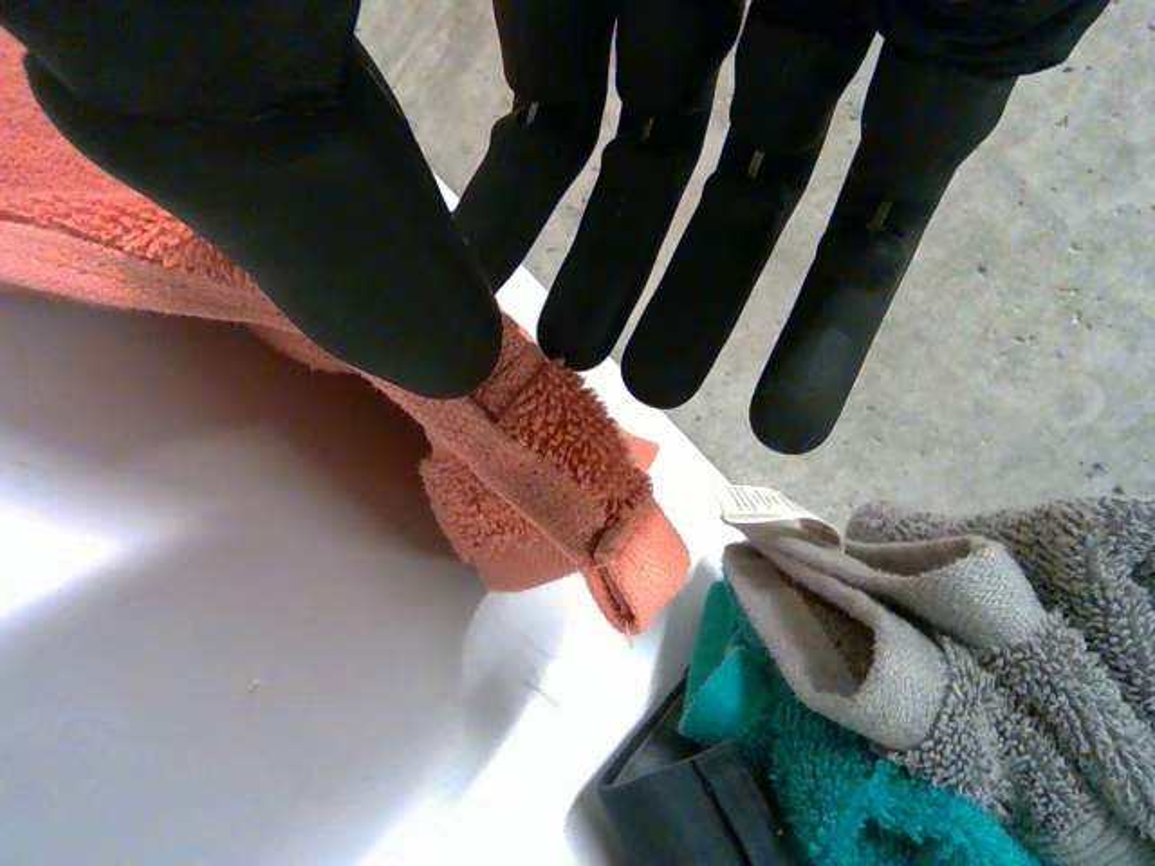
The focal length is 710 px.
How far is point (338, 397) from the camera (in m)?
0.257
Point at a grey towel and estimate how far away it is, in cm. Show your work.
Position in the image: (924, 648)
Opposite edges: (903, 764), (1025, 578)
Apparent size = √((1025 - 903)² + (764 - 578)²) = 222 px
Real size ≈ 5.1 cm
Depth = focal length · real size / apparent size = 710 · 5.1 / 222 = 16.3 cm
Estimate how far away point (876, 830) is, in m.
0.162
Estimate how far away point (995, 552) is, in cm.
16.4
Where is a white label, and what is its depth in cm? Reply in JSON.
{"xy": [760, 513], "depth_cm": 24.2}
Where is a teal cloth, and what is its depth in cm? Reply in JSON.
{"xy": [856, 810], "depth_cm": 16.0}
